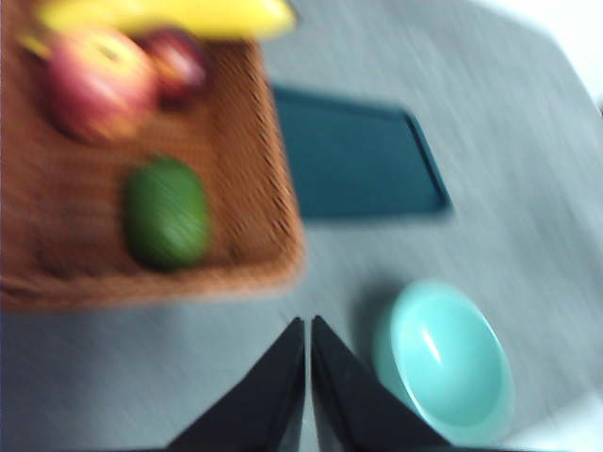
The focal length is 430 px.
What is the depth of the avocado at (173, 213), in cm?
26.7
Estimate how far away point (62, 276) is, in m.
0.27
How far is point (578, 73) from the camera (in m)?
1.01
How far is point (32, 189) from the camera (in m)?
0.28
